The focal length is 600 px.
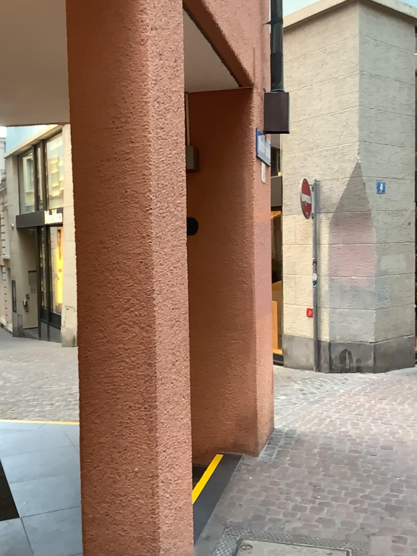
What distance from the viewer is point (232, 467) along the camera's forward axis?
4232 millimetres

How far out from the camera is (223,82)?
409 centimetres

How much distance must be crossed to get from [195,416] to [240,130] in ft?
7.21

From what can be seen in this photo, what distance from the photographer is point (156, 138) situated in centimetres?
218

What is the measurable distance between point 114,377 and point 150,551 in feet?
2.08

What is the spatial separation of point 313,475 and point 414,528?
0.89 metres

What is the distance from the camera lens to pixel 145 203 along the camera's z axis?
213 centimetres

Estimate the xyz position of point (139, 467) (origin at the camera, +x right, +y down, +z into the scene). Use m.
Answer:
(-0.25, 0.67, 2.14)

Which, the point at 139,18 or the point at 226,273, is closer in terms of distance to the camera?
the point at 139,18

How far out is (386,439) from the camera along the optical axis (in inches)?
198

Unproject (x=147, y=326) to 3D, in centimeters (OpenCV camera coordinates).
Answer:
(-22, 18, 215)

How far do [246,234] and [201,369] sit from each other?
109 cm

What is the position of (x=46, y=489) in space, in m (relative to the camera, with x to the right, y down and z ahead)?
(-1.11, 1.46, 4.13)

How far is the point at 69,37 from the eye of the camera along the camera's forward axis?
2.05m

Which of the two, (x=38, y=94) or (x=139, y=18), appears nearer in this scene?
(x=139, y=18)

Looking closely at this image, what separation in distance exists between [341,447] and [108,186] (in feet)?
11.4

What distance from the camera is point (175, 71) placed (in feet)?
7.38

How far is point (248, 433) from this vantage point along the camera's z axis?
455 cm

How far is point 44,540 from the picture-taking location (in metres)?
3.45

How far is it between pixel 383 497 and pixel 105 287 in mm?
2579
